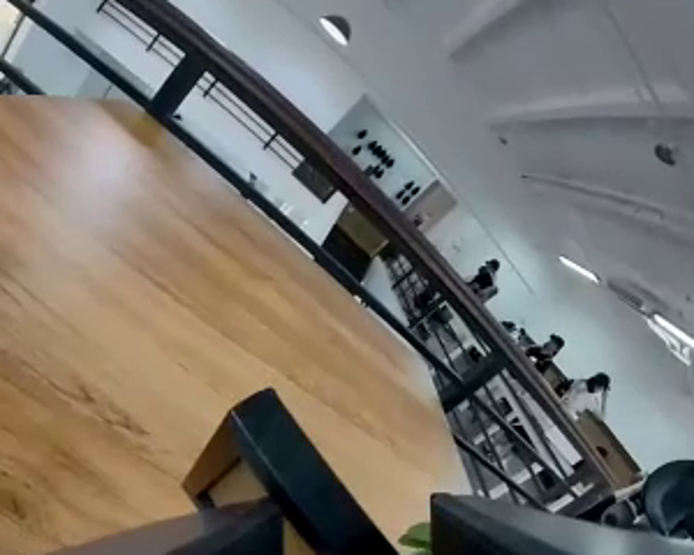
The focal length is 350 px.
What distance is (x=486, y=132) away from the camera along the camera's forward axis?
538.3cm

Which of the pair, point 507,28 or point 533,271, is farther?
point 533,271

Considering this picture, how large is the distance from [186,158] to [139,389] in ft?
1.92

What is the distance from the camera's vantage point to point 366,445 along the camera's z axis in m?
0.43

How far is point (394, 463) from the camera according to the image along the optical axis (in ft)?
1.45

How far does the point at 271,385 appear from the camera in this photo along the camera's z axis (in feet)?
1.23

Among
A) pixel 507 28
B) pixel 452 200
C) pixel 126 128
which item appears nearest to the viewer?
pixel 126 128

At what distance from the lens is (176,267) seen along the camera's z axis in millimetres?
400

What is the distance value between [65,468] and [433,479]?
1.653 ft

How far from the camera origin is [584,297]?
17.724 feet

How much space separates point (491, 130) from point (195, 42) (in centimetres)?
567.6

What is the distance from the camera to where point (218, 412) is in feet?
0.94

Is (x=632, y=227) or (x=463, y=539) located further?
(x=632, y=227)

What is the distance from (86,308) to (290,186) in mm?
5519

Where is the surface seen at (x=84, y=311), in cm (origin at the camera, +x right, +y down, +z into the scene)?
(-21.9, 2.2, 25.1)

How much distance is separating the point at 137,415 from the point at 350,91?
598.3 centimetres

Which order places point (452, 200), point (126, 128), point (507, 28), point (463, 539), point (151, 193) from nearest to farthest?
point (463, 539) < point (151, 193) < point (126, 128) < point (507, 28) < point (452, 200)

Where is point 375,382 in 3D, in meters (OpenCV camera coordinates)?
(0.052, 0.187, 0.598)

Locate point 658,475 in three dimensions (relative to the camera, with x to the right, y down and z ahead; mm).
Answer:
(572, 340, 438)

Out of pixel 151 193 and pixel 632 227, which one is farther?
pixel 632 227

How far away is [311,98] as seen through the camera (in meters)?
5.25

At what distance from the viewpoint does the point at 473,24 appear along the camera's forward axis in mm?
3736

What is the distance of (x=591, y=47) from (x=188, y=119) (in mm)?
5190
